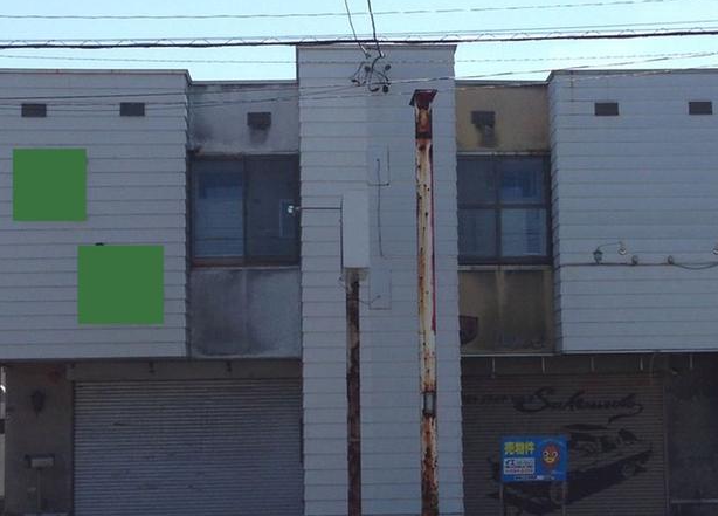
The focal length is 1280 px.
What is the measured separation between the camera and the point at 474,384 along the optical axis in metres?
20.3

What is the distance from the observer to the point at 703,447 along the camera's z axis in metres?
20.1

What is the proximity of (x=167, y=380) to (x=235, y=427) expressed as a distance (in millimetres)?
1279

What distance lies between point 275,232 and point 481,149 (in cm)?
336

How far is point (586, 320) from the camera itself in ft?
60.7

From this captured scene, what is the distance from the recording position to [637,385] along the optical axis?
2039cm

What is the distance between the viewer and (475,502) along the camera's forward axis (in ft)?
66.4

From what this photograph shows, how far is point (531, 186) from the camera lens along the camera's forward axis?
1930 centimetres

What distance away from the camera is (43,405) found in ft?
65.0

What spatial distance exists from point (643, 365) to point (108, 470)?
8.51 metres

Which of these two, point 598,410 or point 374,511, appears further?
point 598,410

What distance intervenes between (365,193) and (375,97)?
140 cm

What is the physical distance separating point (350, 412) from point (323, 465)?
1346 mm

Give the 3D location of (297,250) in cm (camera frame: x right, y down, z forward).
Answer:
(-90, -10, 1875)

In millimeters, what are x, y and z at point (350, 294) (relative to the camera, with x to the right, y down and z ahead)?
(-112, 465, 16326)

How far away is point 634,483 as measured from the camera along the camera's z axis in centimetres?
2025

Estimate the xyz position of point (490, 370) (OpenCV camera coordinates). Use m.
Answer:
(2.07, 1.77, 20.00)

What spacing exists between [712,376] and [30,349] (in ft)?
34.6

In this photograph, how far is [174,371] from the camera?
19.6 metres
